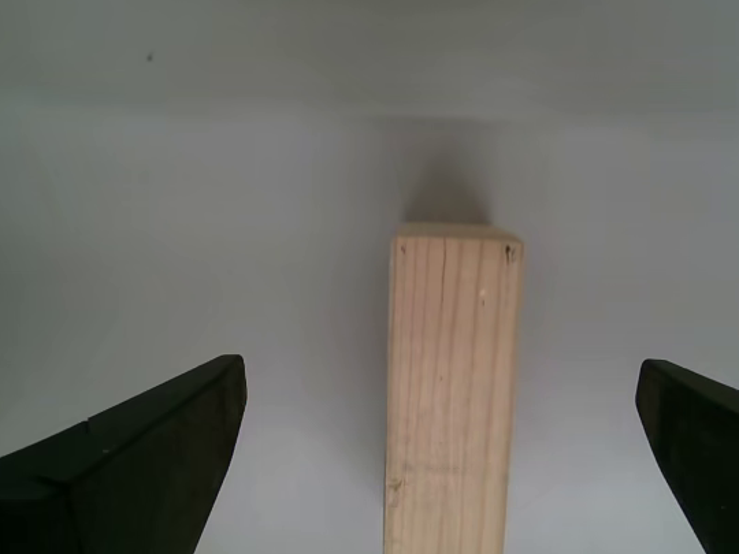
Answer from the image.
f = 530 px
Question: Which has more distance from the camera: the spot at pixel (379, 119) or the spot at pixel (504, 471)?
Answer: the spot at pixel (379, 119)

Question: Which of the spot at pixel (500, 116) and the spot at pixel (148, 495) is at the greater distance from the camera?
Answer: the spot at pixel (500, 116)

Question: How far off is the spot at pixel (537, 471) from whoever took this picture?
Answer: 0.217 m

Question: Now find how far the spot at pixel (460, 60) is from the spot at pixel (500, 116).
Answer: 0.024 m

